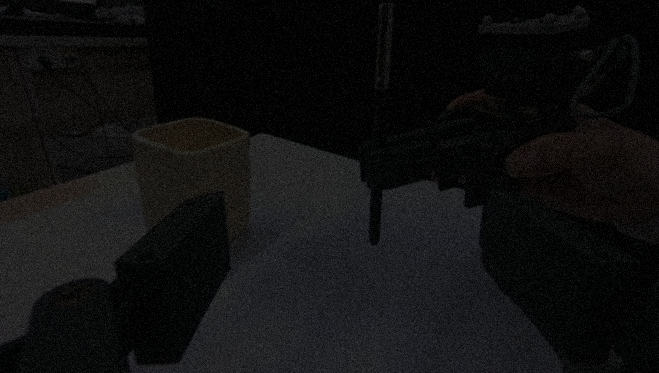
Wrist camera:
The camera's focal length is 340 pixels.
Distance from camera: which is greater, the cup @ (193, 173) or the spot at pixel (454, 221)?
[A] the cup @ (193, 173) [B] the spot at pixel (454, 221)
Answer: B
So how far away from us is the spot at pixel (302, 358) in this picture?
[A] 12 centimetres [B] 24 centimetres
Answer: B
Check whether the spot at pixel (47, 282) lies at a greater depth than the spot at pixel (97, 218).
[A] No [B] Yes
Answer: A
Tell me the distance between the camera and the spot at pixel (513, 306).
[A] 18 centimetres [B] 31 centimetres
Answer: B
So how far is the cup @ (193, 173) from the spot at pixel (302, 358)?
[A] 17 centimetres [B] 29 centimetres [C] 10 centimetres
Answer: A
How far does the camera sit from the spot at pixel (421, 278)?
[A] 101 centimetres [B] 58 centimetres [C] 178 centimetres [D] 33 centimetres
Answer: D
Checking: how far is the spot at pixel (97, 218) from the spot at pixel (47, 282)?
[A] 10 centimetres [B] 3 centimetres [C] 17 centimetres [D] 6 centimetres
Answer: A
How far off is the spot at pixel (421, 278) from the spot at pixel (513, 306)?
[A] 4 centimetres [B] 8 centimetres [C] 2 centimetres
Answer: B
